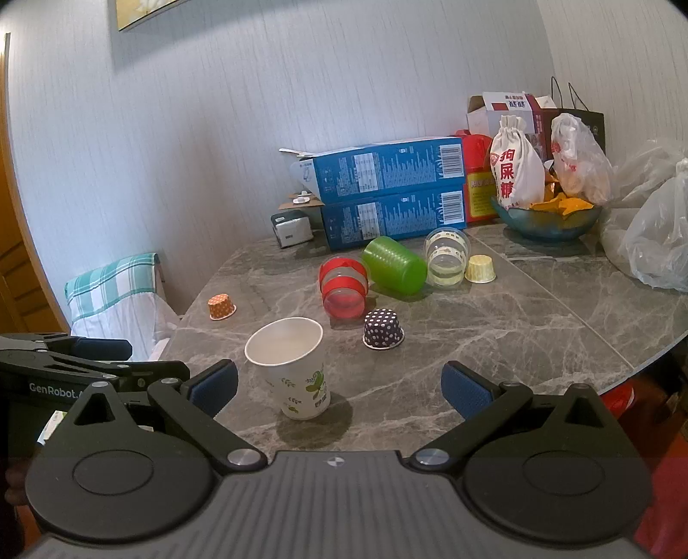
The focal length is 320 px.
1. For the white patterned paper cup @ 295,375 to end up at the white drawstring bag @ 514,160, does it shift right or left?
right
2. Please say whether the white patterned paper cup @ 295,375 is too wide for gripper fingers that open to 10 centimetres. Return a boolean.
false
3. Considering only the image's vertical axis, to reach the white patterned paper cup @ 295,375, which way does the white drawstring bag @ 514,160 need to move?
down
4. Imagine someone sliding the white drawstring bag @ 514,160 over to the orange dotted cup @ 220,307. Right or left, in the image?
left
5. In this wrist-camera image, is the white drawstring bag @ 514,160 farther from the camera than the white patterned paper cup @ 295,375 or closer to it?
farther
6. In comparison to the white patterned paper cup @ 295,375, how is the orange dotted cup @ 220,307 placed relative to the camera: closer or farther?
farther
